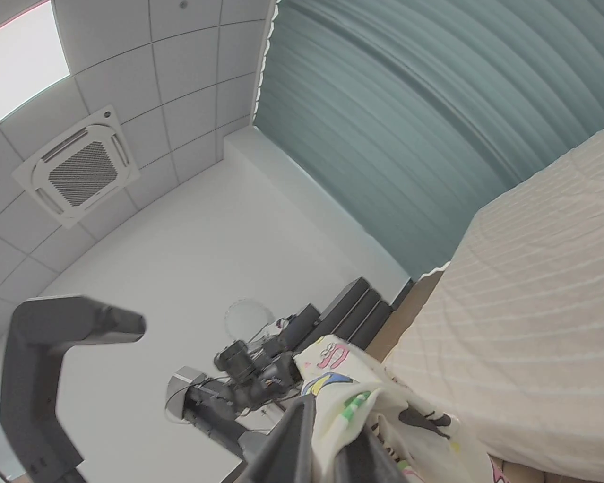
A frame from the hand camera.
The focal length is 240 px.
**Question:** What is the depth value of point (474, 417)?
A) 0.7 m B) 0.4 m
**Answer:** B

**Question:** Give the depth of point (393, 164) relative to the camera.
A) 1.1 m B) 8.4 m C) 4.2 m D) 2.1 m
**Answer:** D

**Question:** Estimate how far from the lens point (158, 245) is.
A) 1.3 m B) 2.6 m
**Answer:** B

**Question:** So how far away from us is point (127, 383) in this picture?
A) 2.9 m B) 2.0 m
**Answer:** B

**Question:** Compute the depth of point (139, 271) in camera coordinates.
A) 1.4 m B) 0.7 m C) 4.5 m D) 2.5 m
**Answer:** D

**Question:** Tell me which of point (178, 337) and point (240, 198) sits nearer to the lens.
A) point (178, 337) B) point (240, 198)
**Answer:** A

